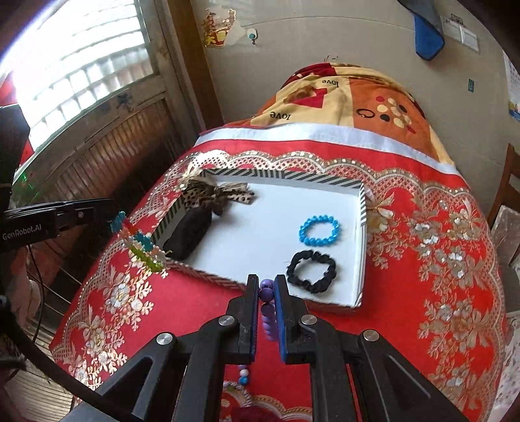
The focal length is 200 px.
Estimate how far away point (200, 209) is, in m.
0.328
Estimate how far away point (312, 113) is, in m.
0.414
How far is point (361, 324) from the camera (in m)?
0.202
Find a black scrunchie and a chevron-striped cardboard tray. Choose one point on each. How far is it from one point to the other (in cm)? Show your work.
Black scrunchie: pixel (322, 284), depth ~ 23.3 cm
Chevron-striped cardboard tray: pixel (253, 238), depth ~ 31.4 cm
Difference across the image ~ 10.3 cm
Depth difference = 31.4 - 23.3 = 8.1 cm
Distance = sqrt(difference across the image**2 + depth difference**2) = sqrt(10.3**2 + 8.1**2) = 13.1 cm
